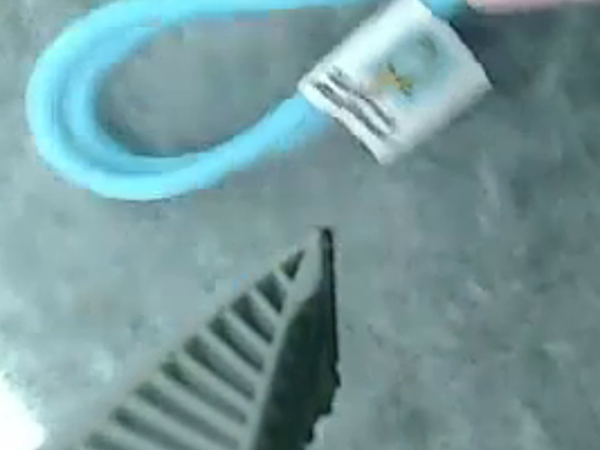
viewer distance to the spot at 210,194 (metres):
0.206
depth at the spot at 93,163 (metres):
0.206
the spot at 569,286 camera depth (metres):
0.197
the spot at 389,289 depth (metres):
0.202
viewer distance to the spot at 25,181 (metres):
0.211
